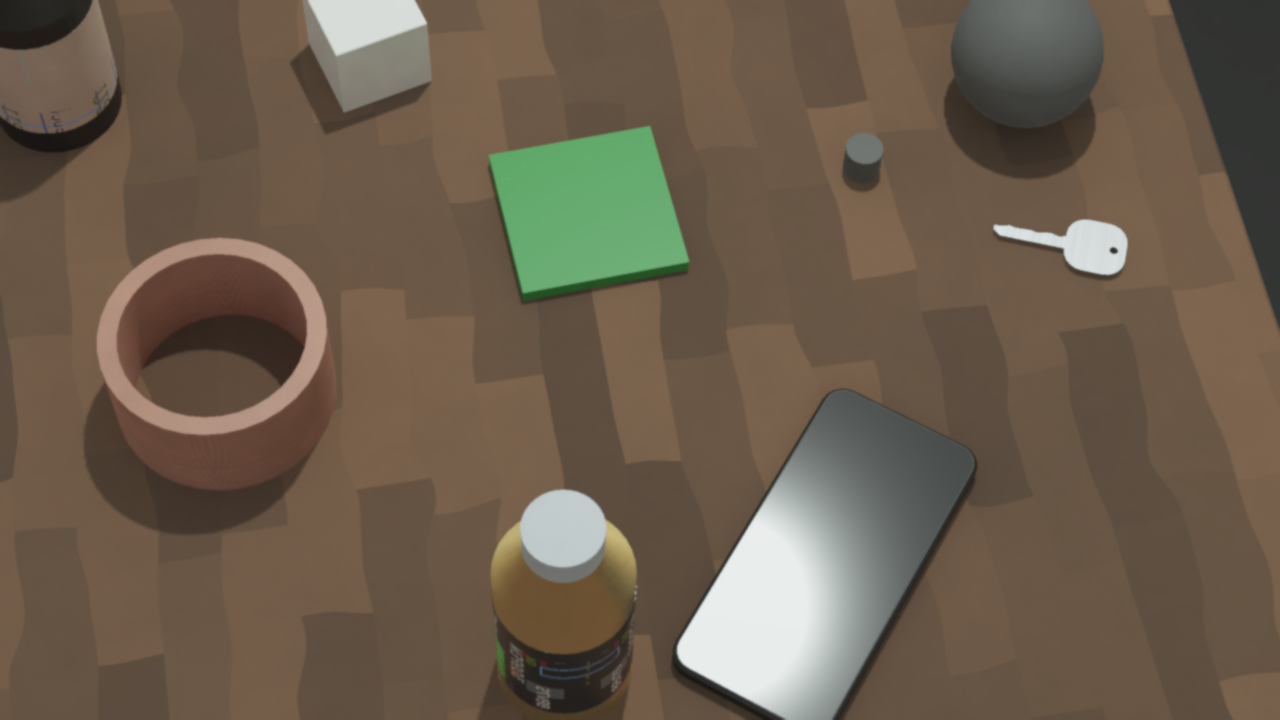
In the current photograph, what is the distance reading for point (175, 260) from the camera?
0.999 meters

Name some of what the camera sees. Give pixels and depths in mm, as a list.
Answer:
- phone (825, 561): 982 mm
- cube (368, 47): 1065 mm

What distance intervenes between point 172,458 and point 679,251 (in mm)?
233

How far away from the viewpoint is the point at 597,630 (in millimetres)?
881

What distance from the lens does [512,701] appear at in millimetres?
953

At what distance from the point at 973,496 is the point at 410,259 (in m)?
0.261

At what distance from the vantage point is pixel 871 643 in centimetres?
96.5

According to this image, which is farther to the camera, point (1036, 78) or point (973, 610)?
point (1036, 78)

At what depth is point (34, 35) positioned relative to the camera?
101.1 centimetres

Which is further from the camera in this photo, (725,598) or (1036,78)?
(1036,78)

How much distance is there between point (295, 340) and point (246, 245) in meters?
0.053

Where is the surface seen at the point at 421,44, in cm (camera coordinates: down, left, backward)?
(-13.9, 9.6, -108.0)

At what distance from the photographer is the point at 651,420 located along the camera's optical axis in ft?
3.352

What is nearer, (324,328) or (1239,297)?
(324,328)

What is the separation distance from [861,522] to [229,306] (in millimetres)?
281

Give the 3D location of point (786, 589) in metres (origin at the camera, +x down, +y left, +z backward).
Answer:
(0.091, -0.058, -0.976)

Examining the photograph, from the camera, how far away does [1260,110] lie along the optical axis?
2.259m

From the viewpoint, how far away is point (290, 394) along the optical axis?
0.969m
